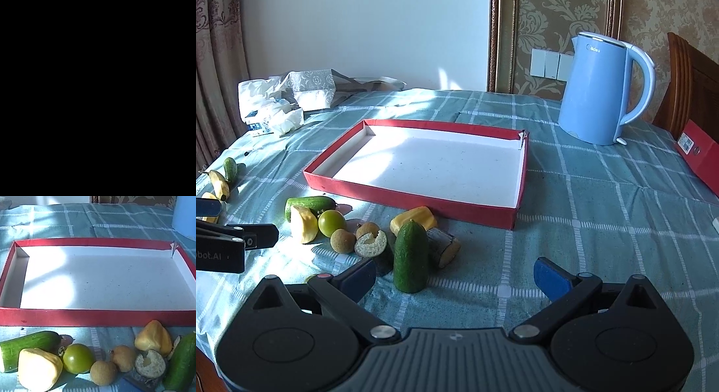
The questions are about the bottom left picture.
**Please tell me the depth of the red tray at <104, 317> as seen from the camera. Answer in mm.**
305 mm.

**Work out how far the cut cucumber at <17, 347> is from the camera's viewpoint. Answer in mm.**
238 mm.

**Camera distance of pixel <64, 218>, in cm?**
60.0 cm.

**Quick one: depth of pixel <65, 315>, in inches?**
11.6 in.

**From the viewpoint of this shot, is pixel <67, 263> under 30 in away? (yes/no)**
Yes.

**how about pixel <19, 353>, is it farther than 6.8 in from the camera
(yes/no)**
Yes.

